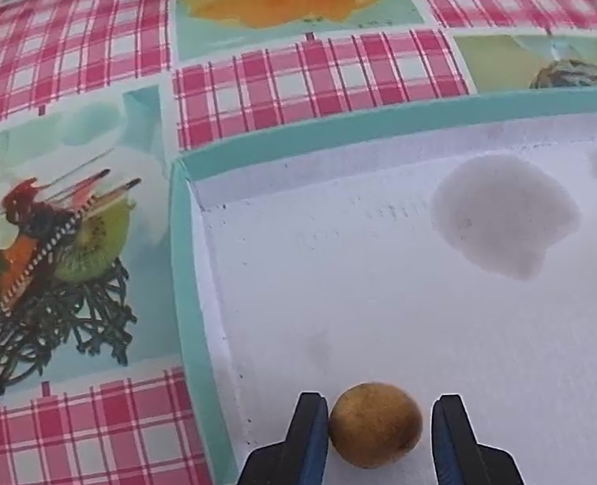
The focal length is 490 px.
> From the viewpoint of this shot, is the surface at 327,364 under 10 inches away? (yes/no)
Yes.
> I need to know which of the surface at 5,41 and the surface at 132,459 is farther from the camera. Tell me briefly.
The surface at 5,41, by depth.
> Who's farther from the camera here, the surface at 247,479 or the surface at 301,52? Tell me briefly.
That would be the surface at 301,52.
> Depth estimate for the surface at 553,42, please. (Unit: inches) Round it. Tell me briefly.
It's 8 inches away.
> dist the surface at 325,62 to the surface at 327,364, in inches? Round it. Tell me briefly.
I'd say 5 inches.
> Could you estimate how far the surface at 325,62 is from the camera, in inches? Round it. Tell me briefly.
8 inches, roughly.
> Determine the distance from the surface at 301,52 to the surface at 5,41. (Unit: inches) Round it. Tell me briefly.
It comes to 6 inches.
